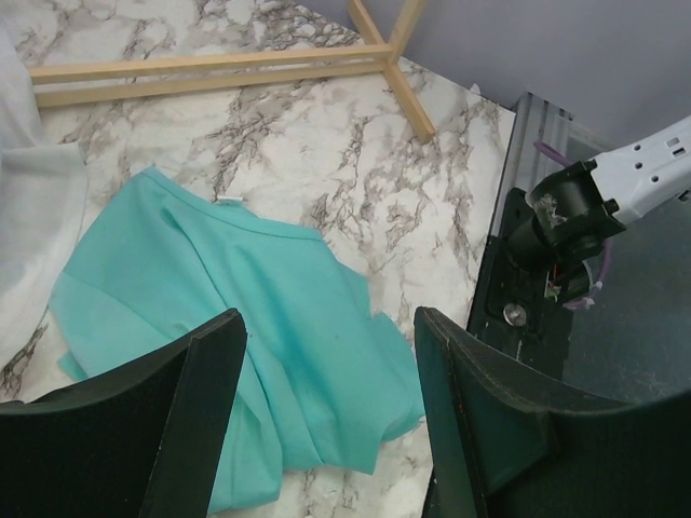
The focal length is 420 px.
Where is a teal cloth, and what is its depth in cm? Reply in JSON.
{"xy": [216, 281], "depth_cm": 36.9}
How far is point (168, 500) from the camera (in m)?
0.09
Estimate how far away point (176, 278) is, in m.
0.37
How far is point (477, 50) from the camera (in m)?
0.65
